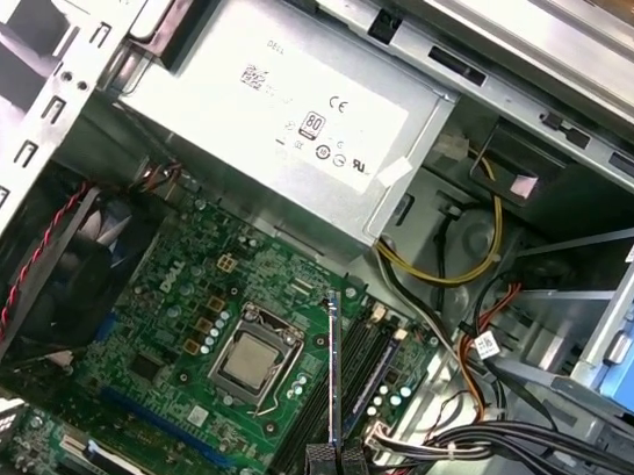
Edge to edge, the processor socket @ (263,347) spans 5.1 cm.
